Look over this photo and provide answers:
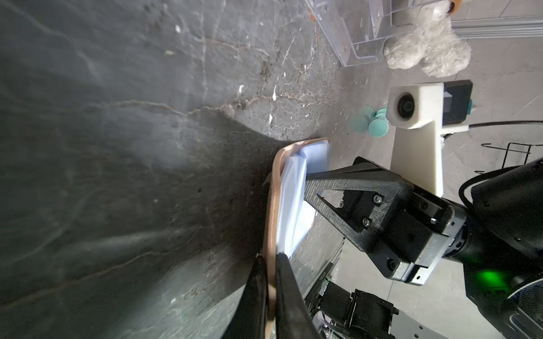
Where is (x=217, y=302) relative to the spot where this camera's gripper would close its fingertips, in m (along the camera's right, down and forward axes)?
(-0.032, 0.030, 0.022)

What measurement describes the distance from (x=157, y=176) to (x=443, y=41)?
0.492m

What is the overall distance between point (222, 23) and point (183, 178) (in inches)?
2.29

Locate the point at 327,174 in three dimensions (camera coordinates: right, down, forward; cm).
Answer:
(4.8, 1.1, 16.5)

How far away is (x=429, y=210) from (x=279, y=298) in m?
0.137

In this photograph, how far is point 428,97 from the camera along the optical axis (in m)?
0.139

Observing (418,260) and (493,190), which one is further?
(493,190)

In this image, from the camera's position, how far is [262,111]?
0.349 feet

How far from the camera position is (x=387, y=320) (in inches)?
13.98

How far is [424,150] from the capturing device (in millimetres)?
156

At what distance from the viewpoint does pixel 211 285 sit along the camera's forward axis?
0.107 m

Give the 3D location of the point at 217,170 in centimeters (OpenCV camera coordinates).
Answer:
(-2.5, 0.4, 8.9)

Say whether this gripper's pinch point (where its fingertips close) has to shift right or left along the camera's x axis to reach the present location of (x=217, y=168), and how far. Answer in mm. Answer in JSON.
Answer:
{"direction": "left", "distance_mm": 24}

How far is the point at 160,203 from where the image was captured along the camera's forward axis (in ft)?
0.229

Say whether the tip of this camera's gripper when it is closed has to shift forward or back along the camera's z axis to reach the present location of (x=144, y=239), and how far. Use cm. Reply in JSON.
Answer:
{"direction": "back", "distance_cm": 2.6}

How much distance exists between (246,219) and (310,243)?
0.654 ft

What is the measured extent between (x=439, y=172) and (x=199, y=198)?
0.178 m

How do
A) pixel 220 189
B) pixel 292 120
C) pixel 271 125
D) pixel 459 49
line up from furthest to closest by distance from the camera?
pixel 459 49
pixel 292 120
pixel 271 125
pixel 220 189

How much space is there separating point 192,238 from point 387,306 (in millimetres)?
452

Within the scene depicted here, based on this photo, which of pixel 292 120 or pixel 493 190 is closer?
pixel 292 120

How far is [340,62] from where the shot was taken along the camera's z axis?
19.3cm

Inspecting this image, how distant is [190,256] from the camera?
8.9cm

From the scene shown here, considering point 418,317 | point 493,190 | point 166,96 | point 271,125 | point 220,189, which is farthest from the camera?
point 418,317

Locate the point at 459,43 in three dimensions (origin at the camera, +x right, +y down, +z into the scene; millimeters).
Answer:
(341, -197, 342)

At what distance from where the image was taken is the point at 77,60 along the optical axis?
0.044 m

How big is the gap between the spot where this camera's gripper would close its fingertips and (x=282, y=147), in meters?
0.073

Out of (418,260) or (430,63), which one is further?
(430,63)
